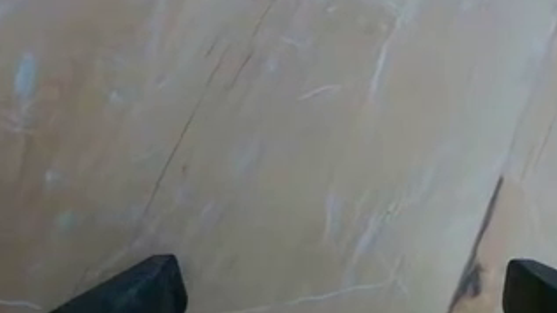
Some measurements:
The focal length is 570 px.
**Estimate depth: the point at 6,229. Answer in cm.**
9.6 centimetres

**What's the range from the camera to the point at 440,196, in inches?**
5.2 inches

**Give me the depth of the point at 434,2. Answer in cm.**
13.3 centimetres

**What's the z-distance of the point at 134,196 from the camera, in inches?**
4.1 inches

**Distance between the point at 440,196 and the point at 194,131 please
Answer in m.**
0.060 metres

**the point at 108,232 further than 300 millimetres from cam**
no

